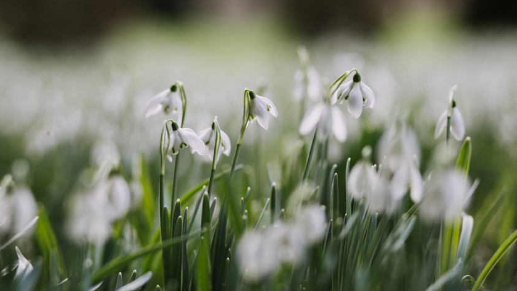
Prompt: Let me know whether the drooping flower head located at 451,119 is farther from the camera than 74 cm.
Response: no

Prompt: What's nearer the camera in this picture, pixel 332,120 or the snowdrop flower located at 445,197?
Response: The snowdrop flower located at 445,197, by the look of it.

Prompt: What's the depth to pixel 309,222? Roughly is fine.
Response: Around 29 cm.

Prompt: Pixel 440,196 is how far from the drooping flower head located at 451,119? Roughly is fine.
Response: Approximately 8 cm.

Prompt: Need depth of pixel 447,186 from the camera. Roughly is fine.
Response: Looks like 28 cm.

Prompt: I'm wondering how far the snowdrop flower located at 445,197 is from pixel 332,120. Roughly is fine.
Response: I get 8 cm.

Prompt: Checking: how far is pixel 309,222 from pixel 447,186? Roughly is fine.
Response: Somewhere around 7 cm.

Prompt: What is the depth value of pixel 440,196? Roughly is fine.
Response: Depth: 29 cm.

